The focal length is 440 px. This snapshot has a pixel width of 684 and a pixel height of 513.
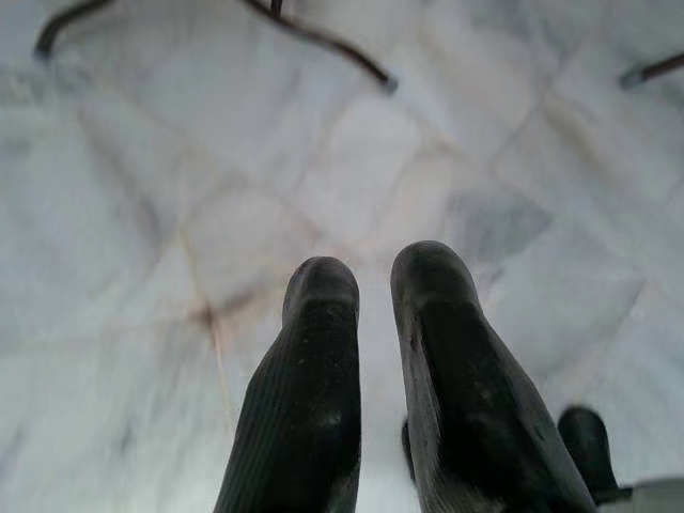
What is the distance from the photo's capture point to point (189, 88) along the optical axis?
0.804 metres

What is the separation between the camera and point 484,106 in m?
0.792

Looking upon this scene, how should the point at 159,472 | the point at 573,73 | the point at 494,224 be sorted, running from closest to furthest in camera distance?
the point at 159,472
the point at 494,224
the point at 573,73

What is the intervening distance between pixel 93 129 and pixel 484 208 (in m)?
0.712

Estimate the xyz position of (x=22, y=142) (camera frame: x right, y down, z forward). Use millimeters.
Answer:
(-585, -196, 774)

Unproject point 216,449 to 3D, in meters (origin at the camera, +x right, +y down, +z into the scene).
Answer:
(-0.189, 0.288, 0.621)

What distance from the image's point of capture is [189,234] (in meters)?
0.694

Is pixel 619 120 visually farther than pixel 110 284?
Yes

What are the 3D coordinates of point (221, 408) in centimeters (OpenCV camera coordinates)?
(-18.4, 23.3, 63.2)

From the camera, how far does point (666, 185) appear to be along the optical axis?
78.2cm

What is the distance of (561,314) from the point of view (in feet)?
2.215

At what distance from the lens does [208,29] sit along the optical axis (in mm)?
835

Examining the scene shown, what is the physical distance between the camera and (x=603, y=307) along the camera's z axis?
68.2cm

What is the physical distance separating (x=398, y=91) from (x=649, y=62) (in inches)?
19.64

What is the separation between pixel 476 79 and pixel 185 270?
0.624 metres

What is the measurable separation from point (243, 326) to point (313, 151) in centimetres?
31.6

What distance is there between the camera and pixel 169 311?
66.2 cm

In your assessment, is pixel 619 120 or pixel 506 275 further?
pixel 619 120

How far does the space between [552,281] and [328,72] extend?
0.535 m

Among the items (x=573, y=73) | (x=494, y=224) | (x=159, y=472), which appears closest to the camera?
(x=159, y=472)

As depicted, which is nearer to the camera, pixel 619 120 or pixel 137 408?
pixel 137 408

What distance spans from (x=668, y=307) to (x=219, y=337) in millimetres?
714

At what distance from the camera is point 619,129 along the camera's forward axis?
2.633 ft
